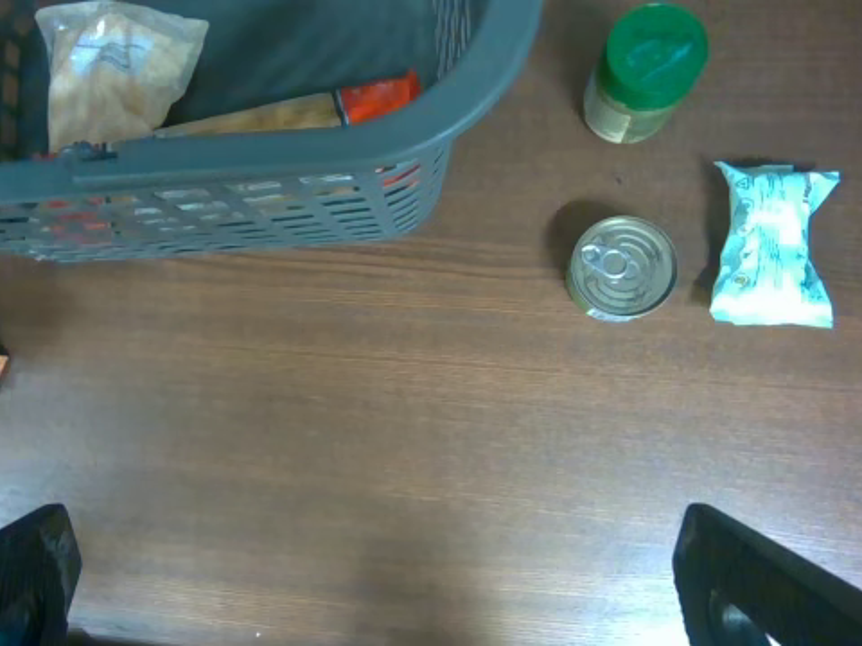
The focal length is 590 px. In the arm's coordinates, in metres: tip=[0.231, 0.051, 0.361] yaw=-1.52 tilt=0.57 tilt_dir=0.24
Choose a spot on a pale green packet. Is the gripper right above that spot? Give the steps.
Pale green packet: at (769, 293)
Spot straight below the gripper: (438, 426)
Offset right in the picture ≈ 0.239 m
Offset up in the picture ≈ 0.097 m
Picture right, in the arm's axes = (cos(yaw), sin(yaw)) = (cos(-1.52), sin(-1.52)) = (0.051, -0.999)
Picture up, in the arm's axes = (-sin(yaw), cos(yaw)) = (0.999, 0.051)
Move = offset right · picture right + offset up · picture up = 0.239 · (0.051, -0.999) + 0.097 · (0.999, 0.051) = (0.109, -0.234) m
New position = tip + move = (0.231, 0.051) + (0.109, -0.234) = (0.340, -0.183) m
Distance to move = √(0.109² + (-0.234)²) = 0.258 m
Lined up (within 0.02 m)? 0.258 ≥ 0.02, so no
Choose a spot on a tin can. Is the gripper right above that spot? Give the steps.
Tin can: at (622, 270)
Spot straight below the gripper: (438, 426)
Offset right in the picture ≈ 0.137 m
Offset up in the picture ≈ 0.116 m
Picture right, in the arm's axes = (cos(yaw), sin(yaw)) = (cos(-1.52), sin(-1.52)) = (0.051, -0.999)
Picture up, in the arm's axes = (-sin(yaw), cos(yaw)) = (0.999, 0.051)
Move = offset right · picture right + offset up · picture up = 0.137 · (0.051, -0.999) + 0.116 · (0.999, 0.051) = (0.123, -0.131) m
New position = tip + move = (0.231, 0.051) + (0.123, -0.131) = (0.354, -0.080) m
Distance to move = √(0.123² + (-0.131)²) = 0.180 m
Lined up (within 0.02 m)? 0.180 ≥ 0.02, so no
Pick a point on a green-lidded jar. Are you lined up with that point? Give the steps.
Green-lidded jar: at (654, 60)
Spot straight below the gripper: (438, 426)
Offset right in the picture ≈ 0.151 m
Offset up in the picture ≈ 0.249 m
Picture right, in the arm's axes = (cos(yaw), sin(yaw)) = (cos(-1.52), sin(-1.52)) = (0.051, -0.999)
Picture up, in the arm's axes = (-sin(yaw), cos(yaw)) = (0.999, 0.051)
Move = offset right · picture right + offset up · picture up = 0.151 · (0.051, -0.999) + 0.249 · (0.999, 0.051) = (0.256, -0.138) m
New position = tip + move = (0.231, 0.051) + (0.256, -0.138) = (0.487, -0.087) m
Distance to move = √(0.256² + (-0.138)²) = 0.291 m
Lined up (within 0.02 m)? 0.291 ≥ 0.02, so no
